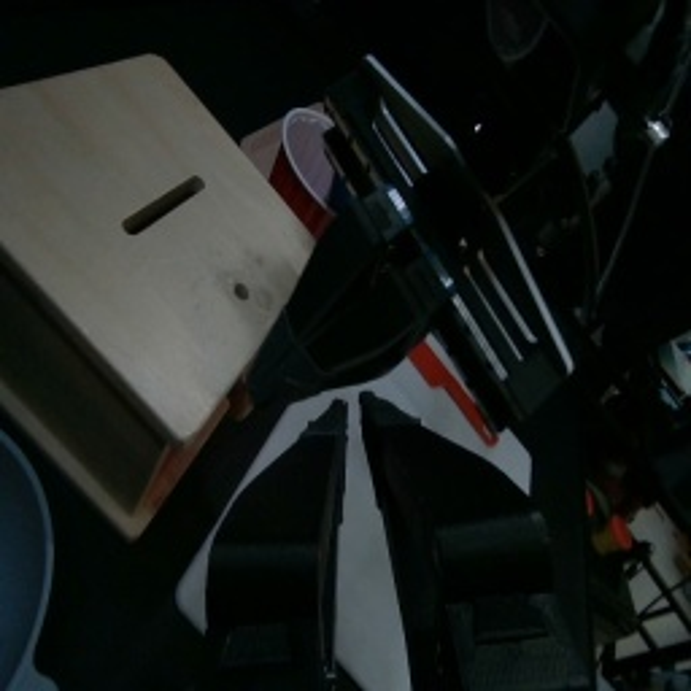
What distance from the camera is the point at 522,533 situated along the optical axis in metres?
0.072
